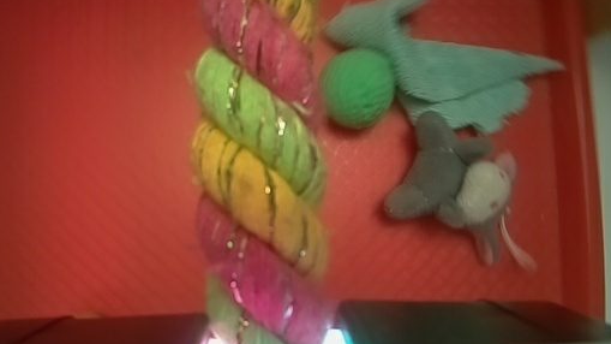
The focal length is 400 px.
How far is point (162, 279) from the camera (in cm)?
23.4
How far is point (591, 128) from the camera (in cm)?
21.5
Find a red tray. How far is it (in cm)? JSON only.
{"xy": [58, 40], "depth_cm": 24.0}
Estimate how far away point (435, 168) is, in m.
0.20
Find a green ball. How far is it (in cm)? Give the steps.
Position in the image: (357, 79)
Edges: (358, 49), (358, 128)
Apparent size = 128 - 49 = 79 px
Actual size ~ 3.9 cm
Depth = focal length * actual size / apparent size = 400 * 3.9 / 79 = 19.7 cm
